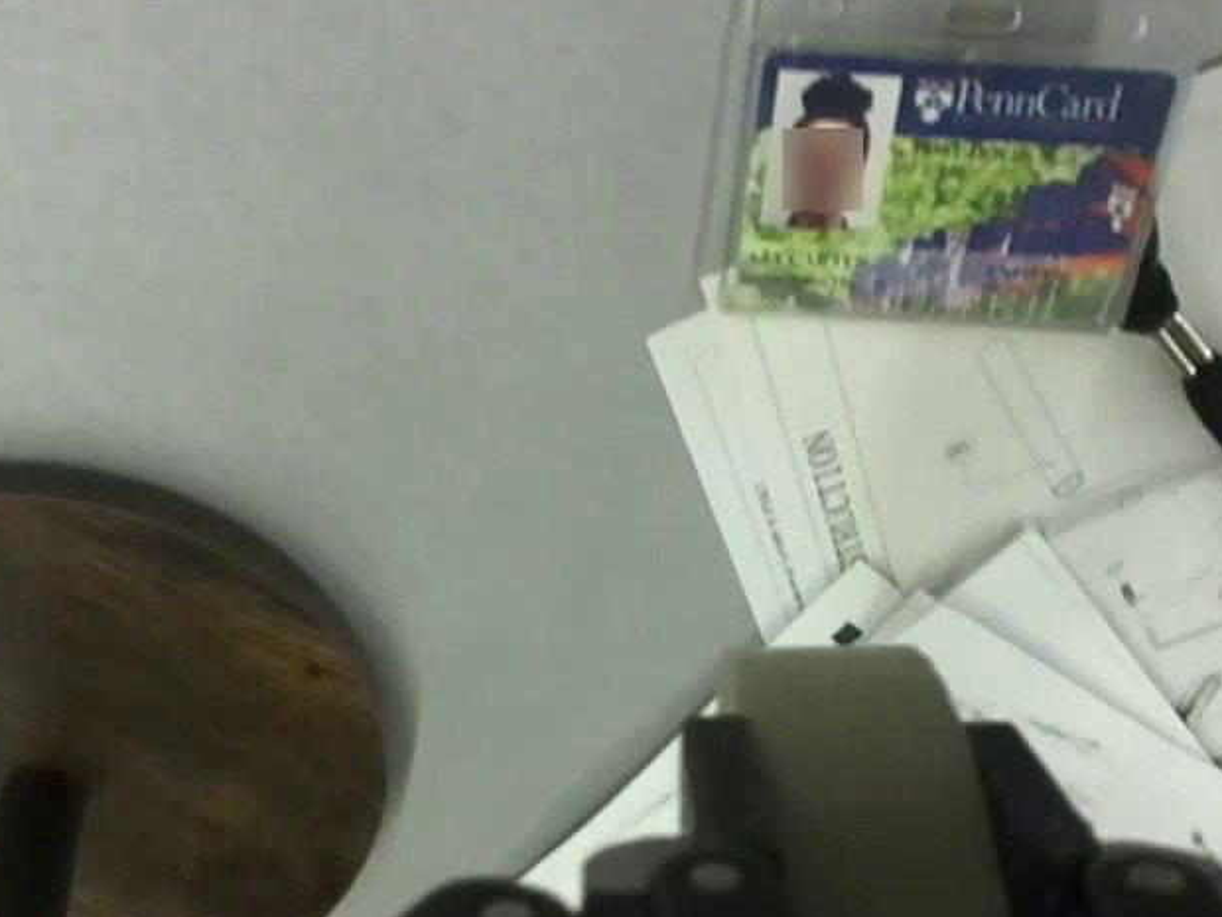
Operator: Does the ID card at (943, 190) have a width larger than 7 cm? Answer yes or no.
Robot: no
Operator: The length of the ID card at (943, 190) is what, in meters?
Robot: ~0.088 m
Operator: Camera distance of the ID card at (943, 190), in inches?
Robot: ~12.0 in
